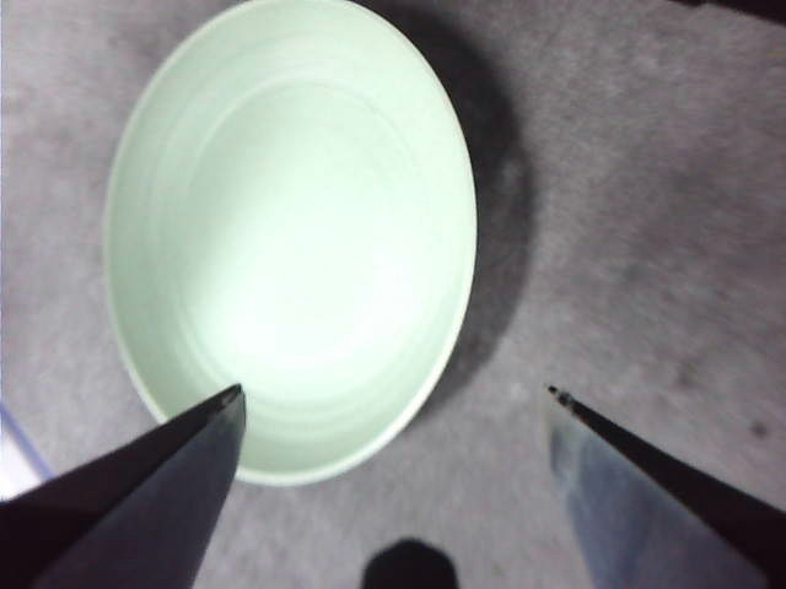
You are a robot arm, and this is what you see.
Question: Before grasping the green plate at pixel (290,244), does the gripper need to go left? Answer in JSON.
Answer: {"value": true}

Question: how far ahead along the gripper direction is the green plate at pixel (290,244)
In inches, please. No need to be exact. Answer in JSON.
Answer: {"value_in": 5}

